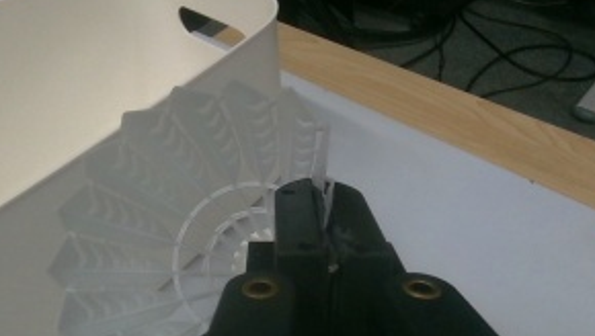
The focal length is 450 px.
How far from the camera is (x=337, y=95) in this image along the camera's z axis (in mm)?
442

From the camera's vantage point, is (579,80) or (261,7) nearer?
(261,7)

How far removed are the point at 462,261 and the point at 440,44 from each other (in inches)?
54.93

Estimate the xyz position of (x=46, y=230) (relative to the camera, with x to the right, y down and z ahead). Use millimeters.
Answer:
(-115, 29, 196)

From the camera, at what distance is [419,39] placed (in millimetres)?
1596

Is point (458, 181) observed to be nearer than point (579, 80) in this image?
Yes

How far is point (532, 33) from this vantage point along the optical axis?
155.5 cm

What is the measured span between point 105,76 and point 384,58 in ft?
4.17

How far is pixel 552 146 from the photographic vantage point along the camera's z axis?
0.41 m

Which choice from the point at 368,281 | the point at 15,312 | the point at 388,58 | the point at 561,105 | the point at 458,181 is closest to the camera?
the point at 368,281

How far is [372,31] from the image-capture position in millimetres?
1563

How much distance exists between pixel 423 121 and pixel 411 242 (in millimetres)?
157

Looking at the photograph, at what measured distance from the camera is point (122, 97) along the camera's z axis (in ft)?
1.34

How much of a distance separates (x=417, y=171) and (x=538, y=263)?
4.30 inches

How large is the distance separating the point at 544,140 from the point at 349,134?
0.17 meters

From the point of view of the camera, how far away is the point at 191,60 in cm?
37.9

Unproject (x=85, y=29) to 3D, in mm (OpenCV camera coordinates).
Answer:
(-171, -111, 354)

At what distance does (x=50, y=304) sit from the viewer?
0.22 m

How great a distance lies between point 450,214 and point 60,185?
0.26 m

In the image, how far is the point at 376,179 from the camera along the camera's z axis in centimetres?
36.5

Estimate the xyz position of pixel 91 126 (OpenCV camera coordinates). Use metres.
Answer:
(-0.186, -0.038, 0.393)

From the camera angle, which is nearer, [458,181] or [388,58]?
[458,181]

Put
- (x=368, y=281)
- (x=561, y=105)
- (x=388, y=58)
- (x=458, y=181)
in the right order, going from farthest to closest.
1. (x=388, y=58)
2. (x=561, y=105)
3. (x=458, y=181)
4. (x=368, y=281)
